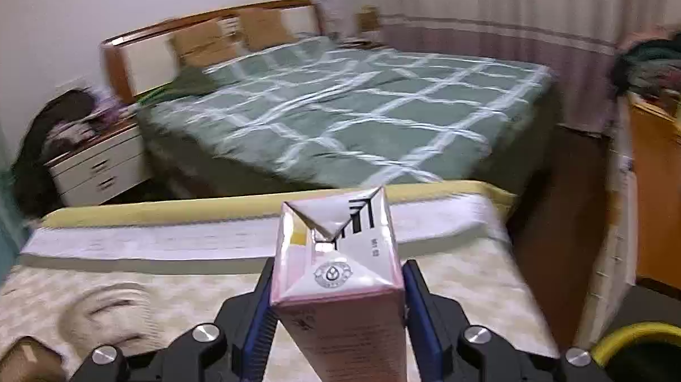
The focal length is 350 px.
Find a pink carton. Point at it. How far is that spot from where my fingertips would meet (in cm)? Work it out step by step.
Where the fingertips would meet: pixel (342, 279), depth: about 12.9 cm
Pink carton: pixel (336, 278), depth: about 9.7 cm
Ahead = object depth - fingertip depth = 9.7 - 12.9 = -3.2 cm
Right of the fingertips: about -0.2 cm
Down from the fingertips: about -0.9 cm
Straight-line distance = sqrt(ahead^2 + right^2 + down^2) = sqrt((-3.2)^2 + (-0.2)^2 + (-0.9)^2) = 3.3 cm
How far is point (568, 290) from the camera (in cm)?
112.0
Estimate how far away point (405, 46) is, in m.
3.17
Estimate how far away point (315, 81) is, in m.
1.72
